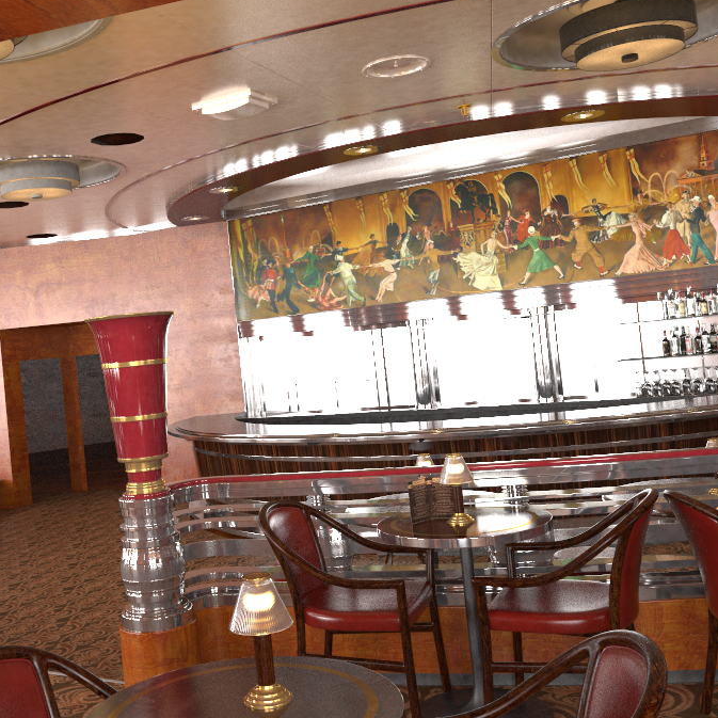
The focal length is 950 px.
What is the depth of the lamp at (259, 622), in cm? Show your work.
Endpoints: (261, 572), (261, 712)
Real span ≈ 28.3 cm
Apparent span = 712 - 572 = 140 px
Depth = focal length × real span / apparent span = 950 × 28.3 / 140 = 192.0 cm
